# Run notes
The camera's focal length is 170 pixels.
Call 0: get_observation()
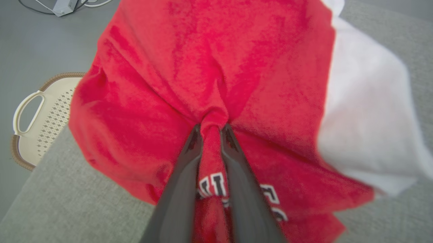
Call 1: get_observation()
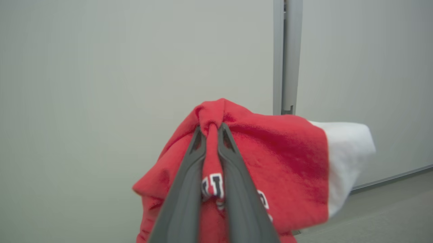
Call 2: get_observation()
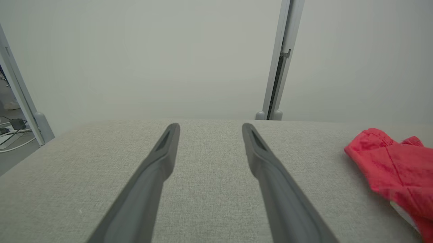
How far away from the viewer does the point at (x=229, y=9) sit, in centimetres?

55.5 centimeters.

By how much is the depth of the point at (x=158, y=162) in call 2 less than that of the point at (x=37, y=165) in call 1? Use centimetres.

35.6 centimeters.

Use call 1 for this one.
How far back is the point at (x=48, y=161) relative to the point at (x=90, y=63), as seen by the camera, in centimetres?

6.3 centimeters.

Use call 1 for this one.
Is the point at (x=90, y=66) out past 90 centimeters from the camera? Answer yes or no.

No.

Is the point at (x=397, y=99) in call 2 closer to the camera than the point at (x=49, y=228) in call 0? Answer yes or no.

No.

